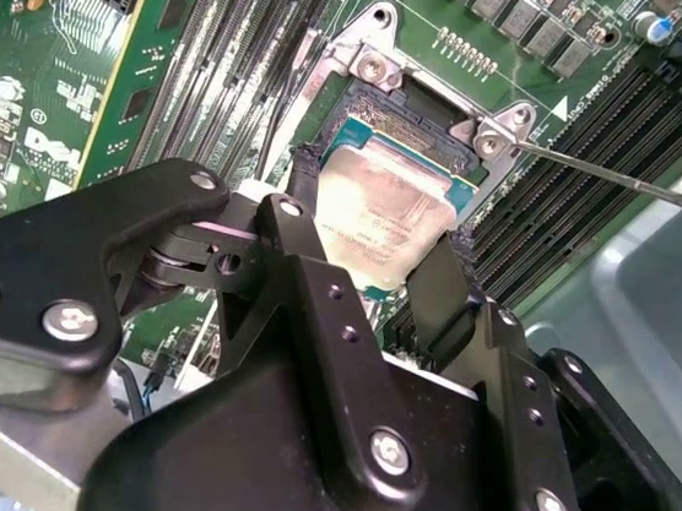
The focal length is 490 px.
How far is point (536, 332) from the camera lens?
0.662ft

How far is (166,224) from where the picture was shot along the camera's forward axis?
0.091 m

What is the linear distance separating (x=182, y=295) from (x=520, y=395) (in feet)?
0.519

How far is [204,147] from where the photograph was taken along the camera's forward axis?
16.6cm

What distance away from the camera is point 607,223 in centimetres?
18.1

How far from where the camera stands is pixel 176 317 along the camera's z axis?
21.7 cm

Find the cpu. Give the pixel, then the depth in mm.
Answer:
(389, 202), 143 mm

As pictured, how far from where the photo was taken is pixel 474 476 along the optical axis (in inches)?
2.95

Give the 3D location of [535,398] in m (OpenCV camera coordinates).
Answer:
(0.036, 0.026, 0.090)

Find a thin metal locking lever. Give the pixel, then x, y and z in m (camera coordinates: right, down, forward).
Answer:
[620,178], at (0.068, -0.019, 0.118)

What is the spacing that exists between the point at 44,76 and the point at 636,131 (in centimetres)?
19.5

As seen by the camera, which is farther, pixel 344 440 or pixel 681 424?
pixel 681 424

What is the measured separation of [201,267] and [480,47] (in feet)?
0.351

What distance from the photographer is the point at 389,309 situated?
20.9cm

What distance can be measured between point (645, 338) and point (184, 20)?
0.175m

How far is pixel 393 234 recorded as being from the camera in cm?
15.0

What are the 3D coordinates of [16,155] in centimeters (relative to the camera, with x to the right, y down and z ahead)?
(-11.7, -3.6, 17.2)

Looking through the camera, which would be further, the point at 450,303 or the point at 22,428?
the point at 450,303

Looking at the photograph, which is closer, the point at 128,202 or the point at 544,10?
the point at 128,202
